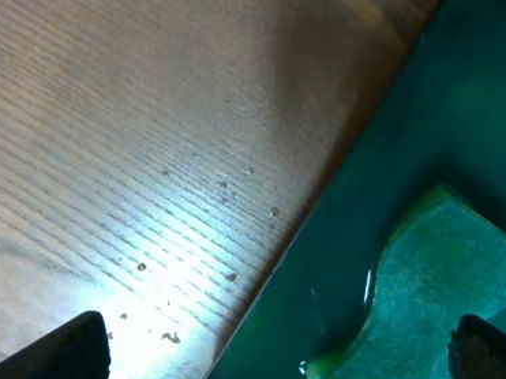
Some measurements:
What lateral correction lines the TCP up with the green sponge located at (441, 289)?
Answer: Right by 2.9 inches.
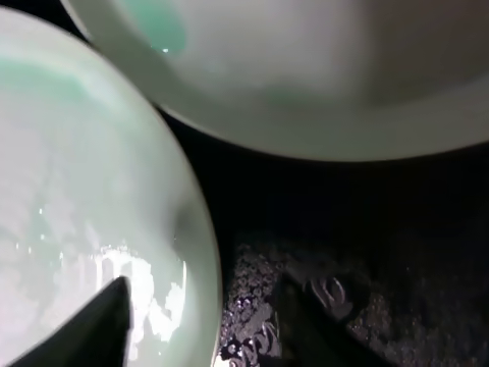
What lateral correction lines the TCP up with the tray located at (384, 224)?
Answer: Right by 2.4 inches.
